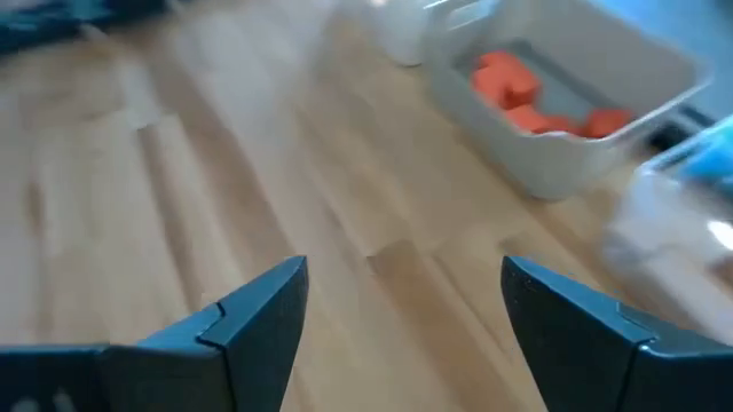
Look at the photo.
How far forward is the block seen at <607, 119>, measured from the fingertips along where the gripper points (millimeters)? 224 mm
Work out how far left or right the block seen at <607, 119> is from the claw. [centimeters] 18.7 cm right
